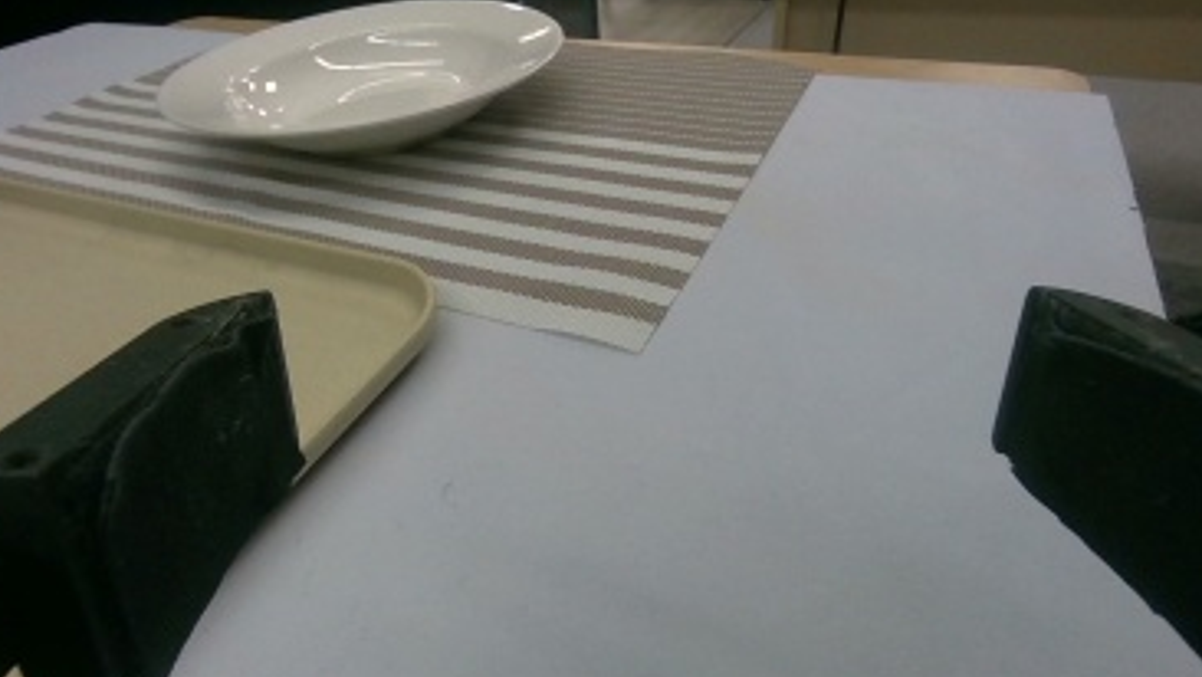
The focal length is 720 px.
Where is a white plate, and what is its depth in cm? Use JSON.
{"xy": [366, 67], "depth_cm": 44.3}
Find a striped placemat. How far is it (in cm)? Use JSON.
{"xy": [605, 182], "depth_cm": 32.6}
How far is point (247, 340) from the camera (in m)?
0.079
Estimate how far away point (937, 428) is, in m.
0.194
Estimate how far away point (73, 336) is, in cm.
25.5
